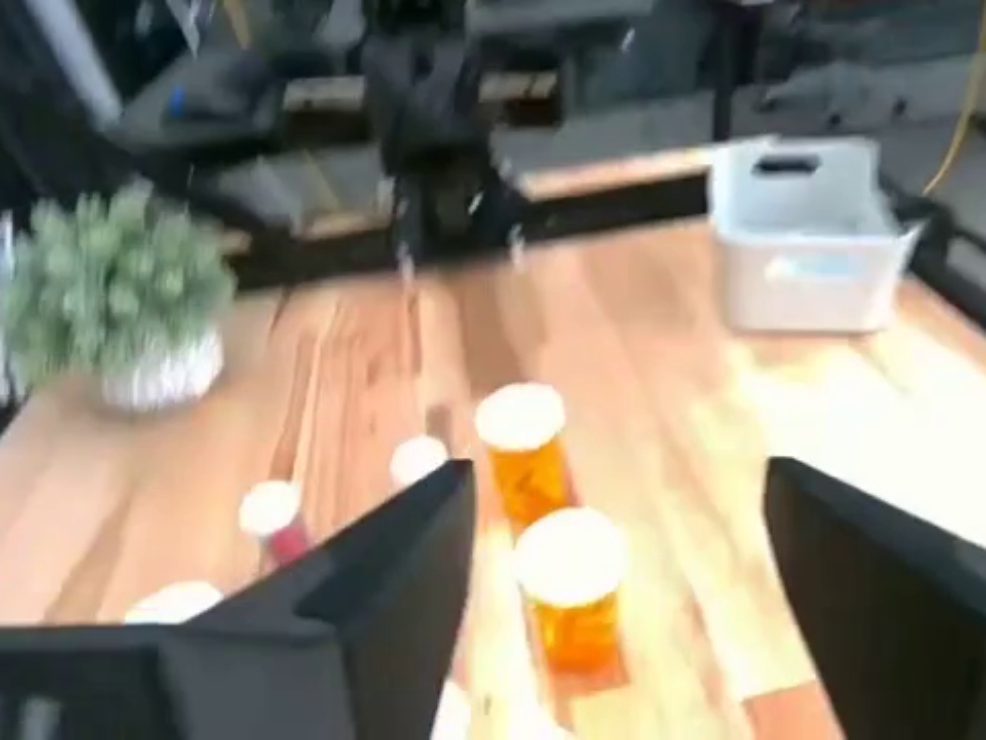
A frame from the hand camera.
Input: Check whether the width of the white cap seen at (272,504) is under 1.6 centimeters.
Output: no
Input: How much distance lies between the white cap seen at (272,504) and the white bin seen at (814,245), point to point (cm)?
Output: 37.1 centimeters
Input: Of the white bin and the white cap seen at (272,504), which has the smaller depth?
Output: the white cap
